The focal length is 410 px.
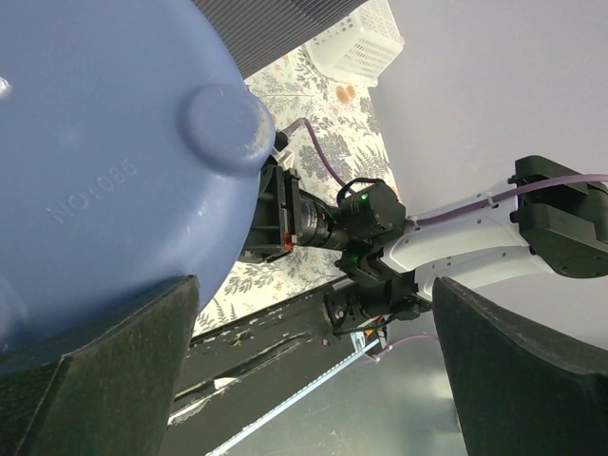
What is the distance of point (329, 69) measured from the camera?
79.8cm

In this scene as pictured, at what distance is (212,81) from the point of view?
0.584 ft

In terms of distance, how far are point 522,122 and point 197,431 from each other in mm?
780

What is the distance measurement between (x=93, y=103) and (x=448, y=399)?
90.8 cm

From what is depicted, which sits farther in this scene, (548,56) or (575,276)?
(548,56)

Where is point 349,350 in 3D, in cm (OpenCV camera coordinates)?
(7.5, 20.1, 66.7)

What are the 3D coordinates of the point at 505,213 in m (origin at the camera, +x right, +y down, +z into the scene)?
(0.207, -0.015, 0.408)

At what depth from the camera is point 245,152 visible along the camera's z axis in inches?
6.53

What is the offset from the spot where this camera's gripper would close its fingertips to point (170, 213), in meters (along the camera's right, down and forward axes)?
(-0.055, -0.026, 0.006)

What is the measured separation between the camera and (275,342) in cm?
56.7

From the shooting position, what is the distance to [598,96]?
27.65 inches

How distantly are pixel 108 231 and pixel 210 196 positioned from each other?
0.039 meters

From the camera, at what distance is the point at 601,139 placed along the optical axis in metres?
0.711

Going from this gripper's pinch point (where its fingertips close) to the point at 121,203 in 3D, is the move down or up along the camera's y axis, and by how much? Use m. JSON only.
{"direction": "up", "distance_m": 0.029}

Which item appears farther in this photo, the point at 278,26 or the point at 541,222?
the point at 278,26

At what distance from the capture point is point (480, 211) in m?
0.431

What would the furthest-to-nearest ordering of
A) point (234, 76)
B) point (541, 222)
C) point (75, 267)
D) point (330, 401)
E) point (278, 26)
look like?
point (330, 401) > point (278, 26) > point (541, 222) > point (234, 76) > point (75, 267)

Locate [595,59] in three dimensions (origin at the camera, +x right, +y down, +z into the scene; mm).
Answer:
(516, -299, 696)

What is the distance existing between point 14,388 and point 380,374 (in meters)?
0.711

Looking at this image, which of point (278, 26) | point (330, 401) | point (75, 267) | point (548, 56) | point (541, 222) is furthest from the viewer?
point (548, 56)

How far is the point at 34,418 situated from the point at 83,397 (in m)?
0.013

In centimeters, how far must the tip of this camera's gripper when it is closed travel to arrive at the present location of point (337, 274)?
55.4

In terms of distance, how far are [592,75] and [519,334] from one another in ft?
2.712

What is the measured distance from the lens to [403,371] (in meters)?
0.762

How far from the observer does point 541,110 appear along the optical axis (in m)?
0.764

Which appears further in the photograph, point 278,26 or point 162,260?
point 278,26

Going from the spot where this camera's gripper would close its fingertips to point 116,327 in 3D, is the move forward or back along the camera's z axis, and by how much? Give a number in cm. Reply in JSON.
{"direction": "back", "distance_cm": 5.3}
